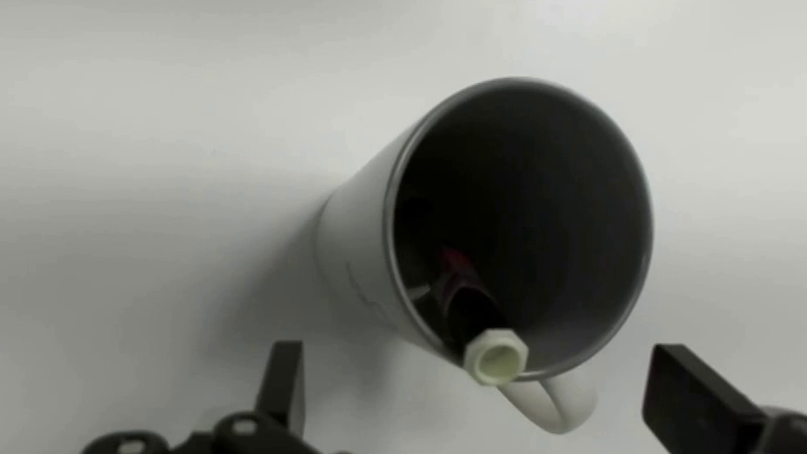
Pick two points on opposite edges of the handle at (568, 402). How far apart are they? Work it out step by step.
Actual size: about 2.5 cm
Edges: (521, 411), (596, 397)
Size in the image = sqrt((596 - 521)^2 + (411 - 397)^2) = 76 px
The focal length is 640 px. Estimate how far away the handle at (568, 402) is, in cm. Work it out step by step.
Depth = focal length * actual size / size in the image = 640 * 2.5 / 76 = 21.1 cm
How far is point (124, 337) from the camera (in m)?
0.28
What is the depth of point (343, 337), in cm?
30.0
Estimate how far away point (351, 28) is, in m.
0.30
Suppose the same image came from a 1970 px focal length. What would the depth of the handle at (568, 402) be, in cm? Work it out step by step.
Depth = focal length * actual size / size in the image = 1970 * 2.5 / 76 = 64.8 cm
